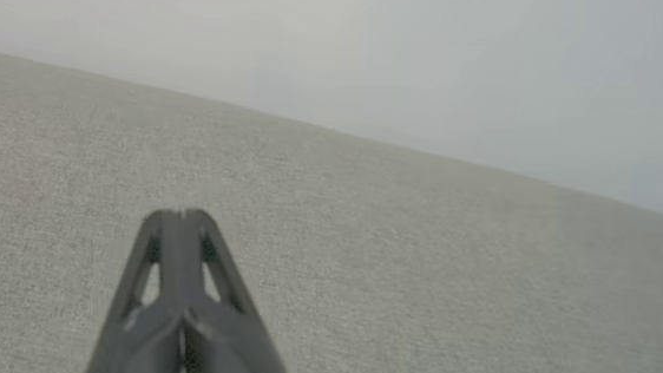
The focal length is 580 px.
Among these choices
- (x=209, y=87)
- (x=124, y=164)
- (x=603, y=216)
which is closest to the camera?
(x=124, y=164)

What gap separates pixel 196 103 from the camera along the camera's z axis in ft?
1.51

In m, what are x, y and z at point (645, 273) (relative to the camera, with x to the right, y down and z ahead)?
(0.203, 0.056, 0.446)

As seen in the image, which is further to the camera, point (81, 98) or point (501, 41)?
point (501, 41)

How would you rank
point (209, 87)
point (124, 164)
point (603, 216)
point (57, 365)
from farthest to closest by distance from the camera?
point (209, 87) > point (603, 216) > point (124, 164) > point (57, 365)

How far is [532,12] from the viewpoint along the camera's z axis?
702 millimetres

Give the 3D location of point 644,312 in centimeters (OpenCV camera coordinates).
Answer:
(18.1, 7.3, 40.1)

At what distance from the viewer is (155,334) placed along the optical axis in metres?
0.07

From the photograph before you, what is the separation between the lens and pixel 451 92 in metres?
0.74

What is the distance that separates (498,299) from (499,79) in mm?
437

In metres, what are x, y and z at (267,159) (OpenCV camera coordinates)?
(-0.046, -0.019, 0.411)

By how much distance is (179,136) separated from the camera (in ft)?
1.32

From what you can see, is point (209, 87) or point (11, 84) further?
point (209, 87)

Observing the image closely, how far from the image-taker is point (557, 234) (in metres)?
0.45

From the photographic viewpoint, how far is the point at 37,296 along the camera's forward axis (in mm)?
239

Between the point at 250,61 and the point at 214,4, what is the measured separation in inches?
3.19

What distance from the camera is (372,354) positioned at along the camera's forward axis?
0.953 ft

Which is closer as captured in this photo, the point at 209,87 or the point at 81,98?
the point at 81,98

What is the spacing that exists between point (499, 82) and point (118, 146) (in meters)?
0.51

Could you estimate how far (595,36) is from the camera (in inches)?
28.91

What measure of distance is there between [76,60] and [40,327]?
0.46 metres

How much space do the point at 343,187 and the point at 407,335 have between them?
12.9 cm

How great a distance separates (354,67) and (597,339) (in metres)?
0.41
